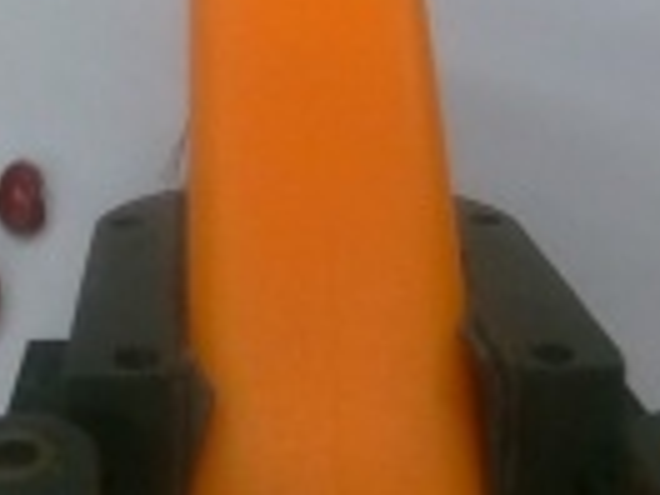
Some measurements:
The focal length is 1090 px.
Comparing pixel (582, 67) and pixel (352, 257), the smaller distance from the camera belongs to pixel (352, 257).
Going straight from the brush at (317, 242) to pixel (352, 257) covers 0.1 inches.
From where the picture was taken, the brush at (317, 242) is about 2.7 inches away.
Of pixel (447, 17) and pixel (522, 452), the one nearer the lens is pixel (522, 452).
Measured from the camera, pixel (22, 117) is 7.9 inches away.
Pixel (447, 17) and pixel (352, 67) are 5.9 inches apart.
